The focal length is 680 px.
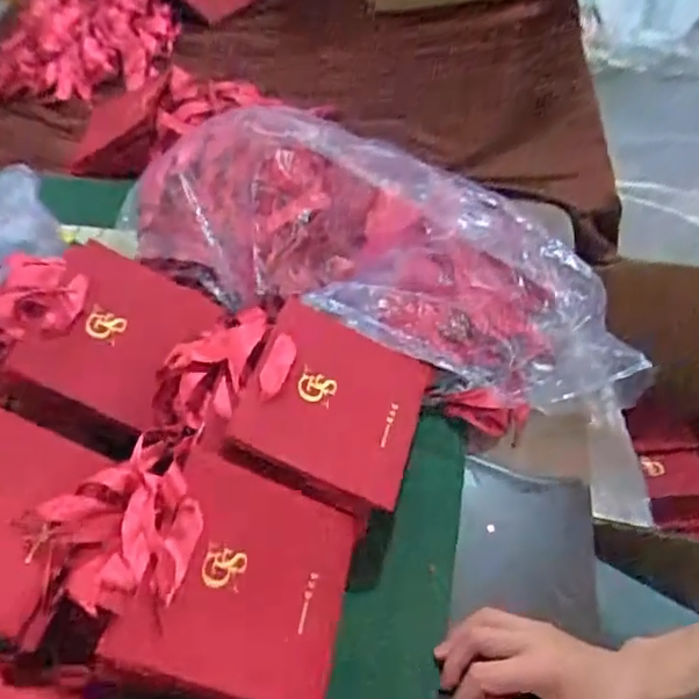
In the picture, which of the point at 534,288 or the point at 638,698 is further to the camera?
the point at 534,288

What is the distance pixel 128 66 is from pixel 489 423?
789 millimetres

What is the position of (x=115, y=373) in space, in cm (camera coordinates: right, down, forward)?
(-19.9, 2.0, 57.5)

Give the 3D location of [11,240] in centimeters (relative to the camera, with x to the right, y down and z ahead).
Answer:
(-34.9, -11.2, 69.9)

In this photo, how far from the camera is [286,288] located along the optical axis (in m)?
0.62

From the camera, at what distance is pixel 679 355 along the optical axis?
906 millimetres

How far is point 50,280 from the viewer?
561 mm

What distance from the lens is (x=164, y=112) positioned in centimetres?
78.1

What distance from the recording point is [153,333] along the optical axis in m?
0.59

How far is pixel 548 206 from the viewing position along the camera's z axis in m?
0.77

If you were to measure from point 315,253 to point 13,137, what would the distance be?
610mm

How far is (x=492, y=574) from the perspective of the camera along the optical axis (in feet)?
1.91

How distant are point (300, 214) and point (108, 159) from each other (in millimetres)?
335

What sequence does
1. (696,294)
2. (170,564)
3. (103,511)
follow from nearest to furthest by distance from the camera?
(170,564)
(103,511)
(696,294)

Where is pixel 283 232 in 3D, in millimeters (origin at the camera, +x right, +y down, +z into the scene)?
(-60, -106, 616)

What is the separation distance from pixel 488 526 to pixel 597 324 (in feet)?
0.66

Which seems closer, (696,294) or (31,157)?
(696,294)

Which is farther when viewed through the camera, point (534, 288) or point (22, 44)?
point (22, 44)

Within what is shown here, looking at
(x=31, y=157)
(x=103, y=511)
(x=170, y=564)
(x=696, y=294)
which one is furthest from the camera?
(x=31, y=157)

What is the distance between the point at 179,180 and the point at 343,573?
387mm

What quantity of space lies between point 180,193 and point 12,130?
480 mm

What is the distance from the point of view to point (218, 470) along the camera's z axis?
47.1cm

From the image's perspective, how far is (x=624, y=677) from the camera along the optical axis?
1.505 ft
